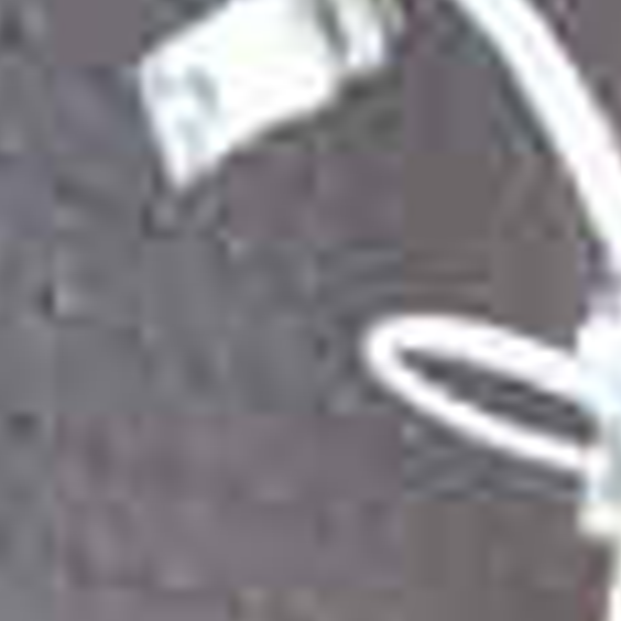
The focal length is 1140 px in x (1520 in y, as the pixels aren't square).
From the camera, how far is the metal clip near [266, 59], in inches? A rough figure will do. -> 13 in.
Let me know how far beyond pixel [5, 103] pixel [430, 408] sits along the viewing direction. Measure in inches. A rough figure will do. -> 3 in.
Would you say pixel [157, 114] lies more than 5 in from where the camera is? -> Yes.
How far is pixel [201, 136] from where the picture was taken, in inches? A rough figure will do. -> 13 in.
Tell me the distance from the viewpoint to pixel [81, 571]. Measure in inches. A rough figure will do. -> 12 in.
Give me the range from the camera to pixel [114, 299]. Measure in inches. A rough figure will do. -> 12 in.
